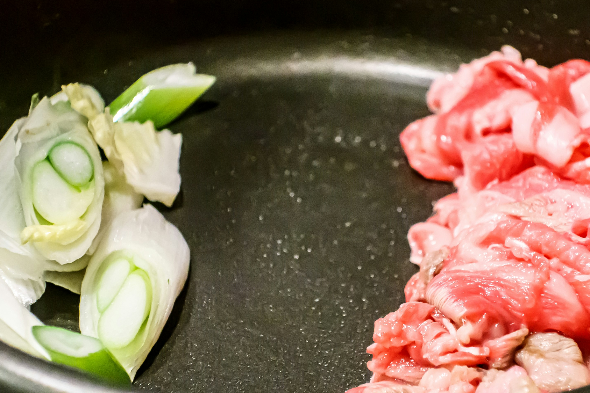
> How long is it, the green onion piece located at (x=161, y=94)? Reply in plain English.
The actual length of the green onion piece located at (x=161, y=94) is close to 47 millimeters.
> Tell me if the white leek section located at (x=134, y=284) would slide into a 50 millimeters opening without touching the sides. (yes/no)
yes
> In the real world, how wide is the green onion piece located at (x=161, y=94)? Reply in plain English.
Width-wise, the green onion piece located at (x=161, y=94) comes in at 24 millimeters.
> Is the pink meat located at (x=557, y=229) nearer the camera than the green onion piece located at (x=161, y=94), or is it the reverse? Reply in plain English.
In the depth comparison of the pink meat located at (x=557, y=229) and the green onion piece located at (x=161, y=94), the closer one is the pink meat.
